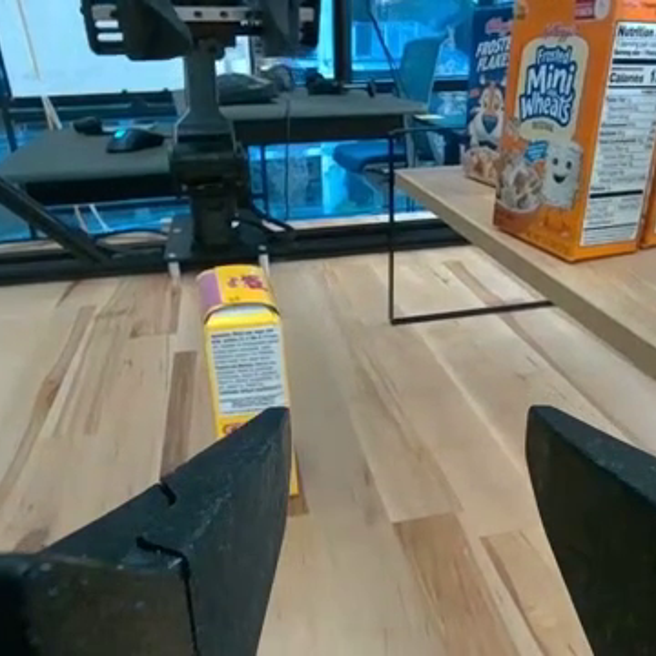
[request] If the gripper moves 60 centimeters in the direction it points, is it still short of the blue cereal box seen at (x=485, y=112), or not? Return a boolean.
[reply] False
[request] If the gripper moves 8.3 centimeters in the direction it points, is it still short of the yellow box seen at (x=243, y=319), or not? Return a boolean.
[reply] True
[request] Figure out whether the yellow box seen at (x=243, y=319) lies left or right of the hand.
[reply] Left
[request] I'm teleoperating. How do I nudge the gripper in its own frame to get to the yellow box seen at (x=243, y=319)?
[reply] 7.1 centimeters to the left, 4.5 centimeters down, 18.5 centimeters forward
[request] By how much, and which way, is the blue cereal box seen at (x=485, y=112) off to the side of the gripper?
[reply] 8.0 centimeters to the right
